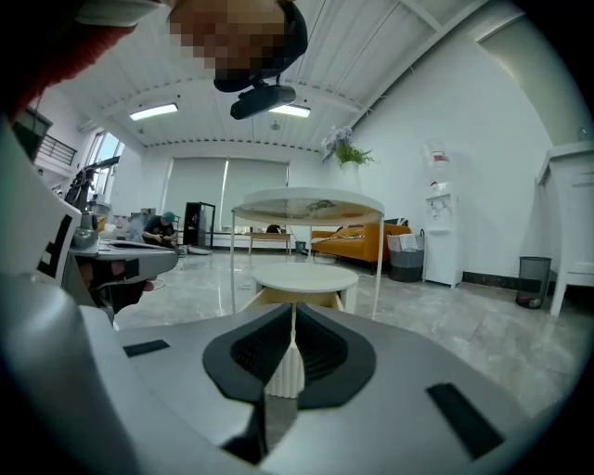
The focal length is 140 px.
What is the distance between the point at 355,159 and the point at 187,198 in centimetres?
419.4

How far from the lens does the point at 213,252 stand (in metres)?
2.59

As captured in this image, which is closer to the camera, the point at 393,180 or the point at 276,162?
the point at 393,180

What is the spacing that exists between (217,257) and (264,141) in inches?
123.58

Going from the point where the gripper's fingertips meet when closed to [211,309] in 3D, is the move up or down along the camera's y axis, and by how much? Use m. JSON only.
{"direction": "down", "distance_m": 0.291}

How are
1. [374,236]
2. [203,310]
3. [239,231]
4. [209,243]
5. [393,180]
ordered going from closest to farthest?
1. [203,310]
2. [374,236]
3. [393,180]
4. [209,243]
5. [239,231]

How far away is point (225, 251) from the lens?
9.323ft

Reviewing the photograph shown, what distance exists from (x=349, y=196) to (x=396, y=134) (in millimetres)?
2214

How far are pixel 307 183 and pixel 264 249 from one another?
2134mm

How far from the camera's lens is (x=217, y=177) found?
336.8 cm

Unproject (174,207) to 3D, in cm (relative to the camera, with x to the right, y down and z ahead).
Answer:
(-330.0, -75.7, 305.1)

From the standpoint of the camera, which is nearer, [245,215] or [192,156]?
[245,215]

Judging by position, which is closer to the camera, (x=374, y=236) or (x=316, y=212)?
(x=316, y=212)

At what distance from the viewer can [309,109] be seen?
189.8 centimetres

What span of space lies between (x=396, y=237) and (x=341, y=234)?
132.4 centimetres

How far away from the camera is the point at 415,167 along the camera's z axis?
129.0 centimetres

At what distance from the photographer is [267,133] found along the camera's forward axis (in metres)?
2.95

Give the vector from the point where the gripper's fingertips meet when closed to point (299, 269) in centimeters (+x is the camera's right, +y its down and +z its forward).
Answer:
(2.3, 9.6, 48.8)

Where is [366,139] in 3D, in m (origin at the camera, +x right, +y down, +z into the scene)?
(1.299, -1.766, 2.122)

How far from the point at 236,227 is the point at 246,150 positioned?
6.965ft

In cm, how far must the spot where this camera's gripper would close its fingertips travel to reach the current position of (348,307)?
41.4

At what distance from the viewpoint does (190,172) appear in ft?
10.40

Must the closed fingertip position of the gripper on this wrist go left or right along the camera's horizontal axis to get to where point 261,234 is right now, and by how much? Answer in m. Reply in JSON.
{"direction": "left", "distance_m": 0.678}

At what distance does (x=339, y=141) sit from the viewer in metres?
0.50

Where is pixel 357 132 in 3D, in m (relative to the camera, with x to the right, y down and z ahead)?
(1.262, -2.096, 2.324)

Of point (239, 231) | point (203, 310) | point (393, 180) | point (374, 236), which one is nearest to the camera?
point (203, 310)

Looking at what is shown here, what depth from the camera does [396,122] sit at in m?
1.43
